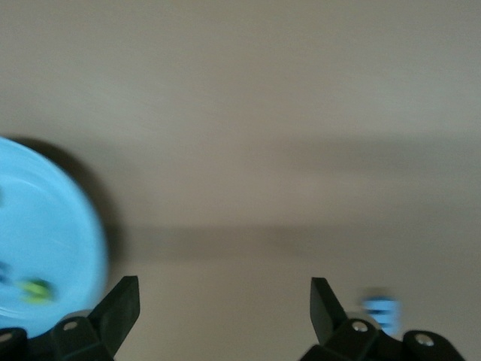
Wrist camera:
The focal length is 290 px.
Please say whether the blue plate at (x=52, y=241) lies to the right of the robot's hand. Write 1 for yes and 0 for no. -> 0
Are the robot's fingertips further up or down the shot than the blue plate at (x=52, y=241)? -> The robot's fingertips are further down in the shot.
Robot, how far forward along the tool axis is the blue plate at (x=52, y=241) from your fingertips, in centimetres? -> 10.9 centimetres in the pointing direction.
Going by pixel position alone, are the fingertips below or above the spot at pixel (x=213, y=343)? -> In the picture, the fingertips are above the spot at pixel (x=213, y=343).
